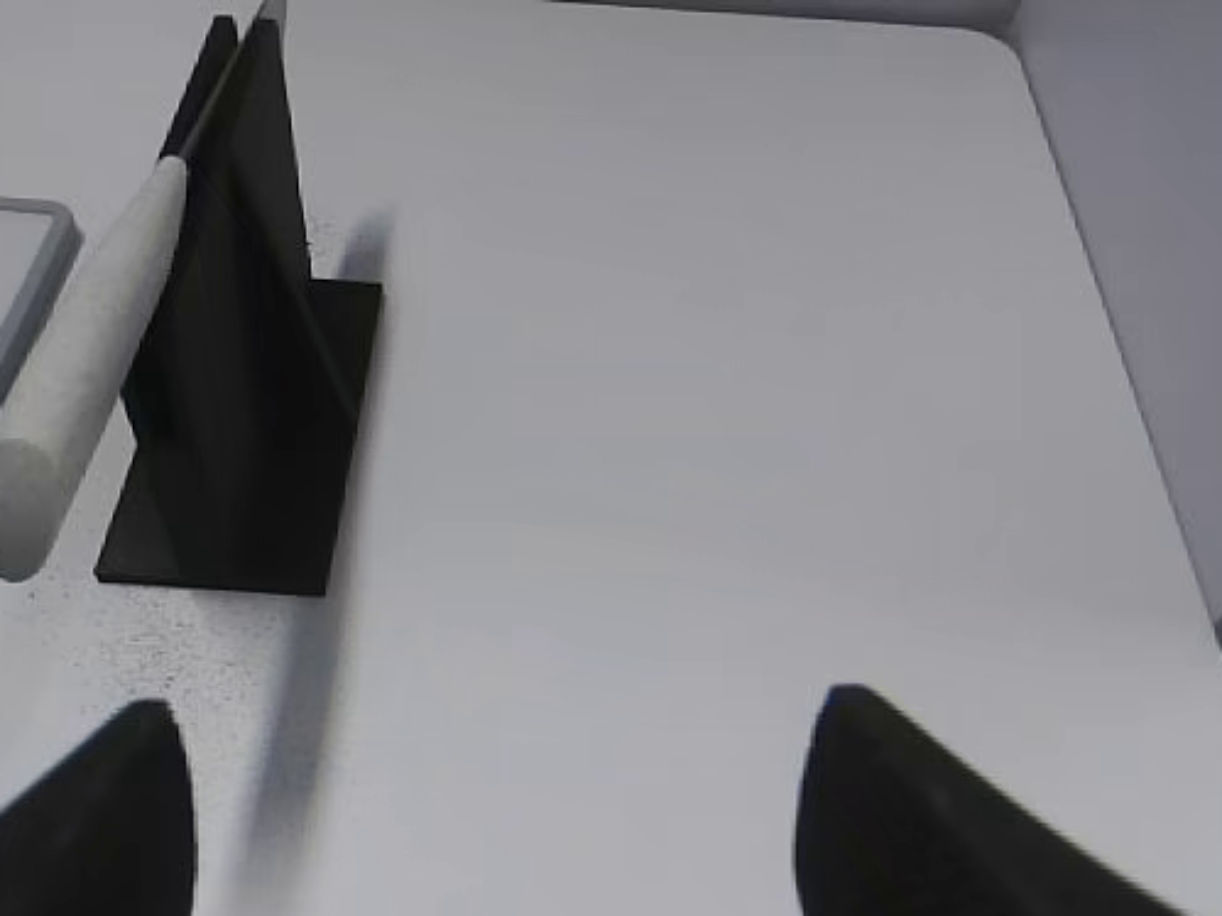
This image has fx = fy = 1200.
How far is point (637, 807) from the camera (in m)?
0.361
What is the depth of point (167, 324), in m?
0.316
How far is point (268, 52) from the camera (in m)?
0.393
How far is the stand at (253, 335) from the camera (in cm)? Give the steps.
Physical size ~ 16.7 cm
Edges: (211, 587), (291, 119)
Size in the image = sqrt((291 - 211)**2 + (587 - 119)**2) = 475 px
Distance = focal length * physical size / size in the image = 1200 * 16.7 / 475 = 42.2 cm
